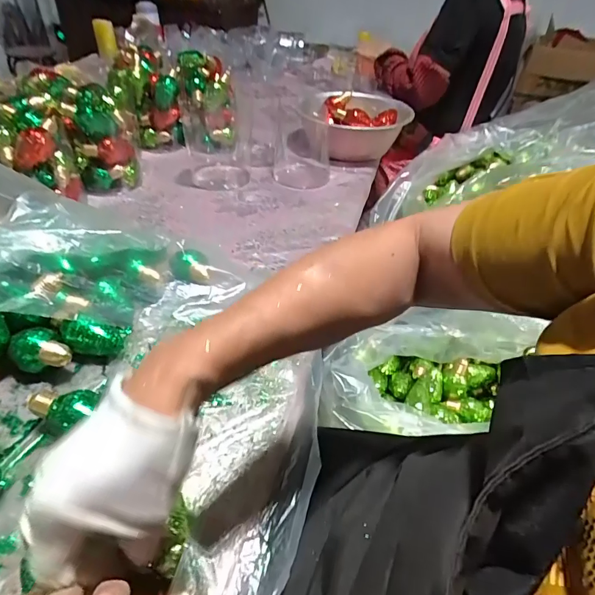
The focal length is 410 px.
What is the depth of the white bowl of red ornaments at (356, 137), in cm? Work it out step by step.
Endpoints: (300, 115), (414, 115)
Physical span ≈ 27.9 cm
Span in the image = 414 − 300 = 114 px
Distance = focal length × physical span / span in the image = 410 × 27.9 / 114 = 100.3 cm
